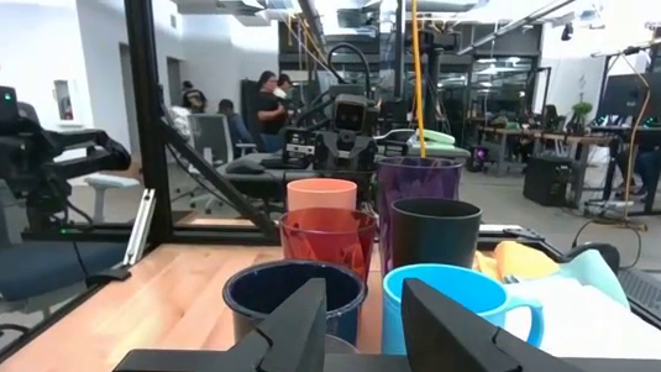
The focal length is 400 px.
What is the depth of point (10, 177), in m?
0.641
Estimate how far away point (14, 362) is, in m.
0.411
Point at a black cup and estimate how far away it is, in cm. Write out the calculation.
Position in the image: (435, 223)
Edges: (393, 232), (478, 232)
Size in the image = 478 − 393 = 85 px
True size ≈ 7.0 cm
Depth = focal length × true size / size in the image = 400 × 7.0 / 85 = 32.9 cm
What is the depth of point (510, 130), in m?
5.692
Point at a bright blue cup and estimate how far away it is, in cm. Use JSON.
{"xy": [476, 291], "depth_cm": 30.3}
